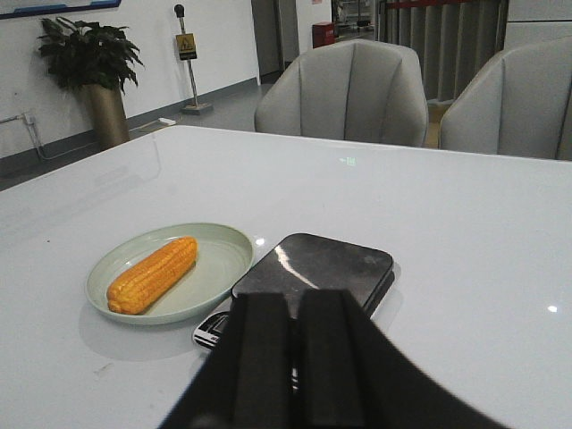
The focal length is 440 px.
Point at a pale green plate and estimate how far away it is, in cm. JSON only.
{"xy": [225, 255], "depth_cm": 57.0}
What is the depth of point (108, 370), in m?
0.421
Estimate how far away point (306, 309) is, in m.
0.104
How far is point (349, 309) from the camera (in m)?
0.103
